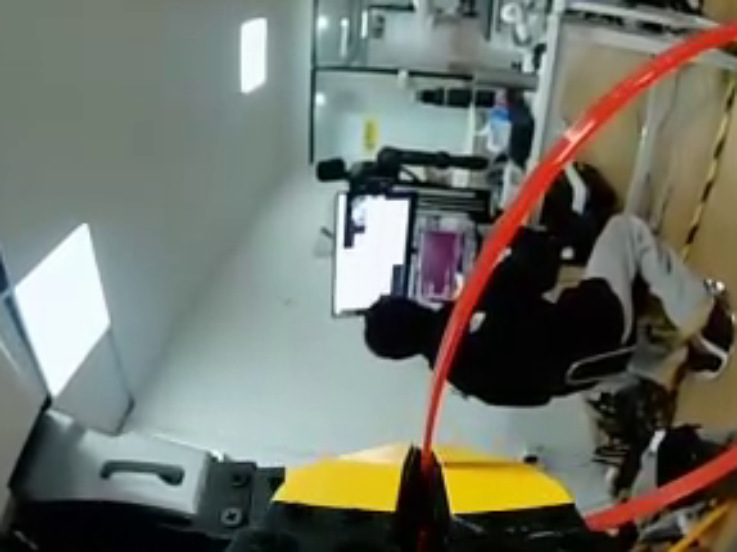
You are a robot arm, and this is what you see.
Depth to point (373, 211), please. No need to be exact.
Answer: ~234cm
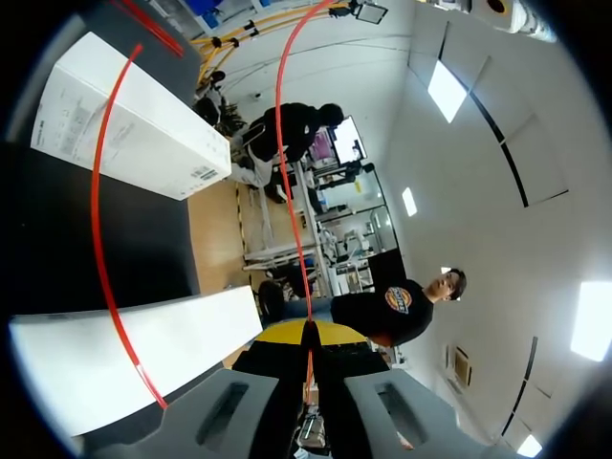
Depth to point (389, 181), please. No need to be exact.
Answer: ~511cm
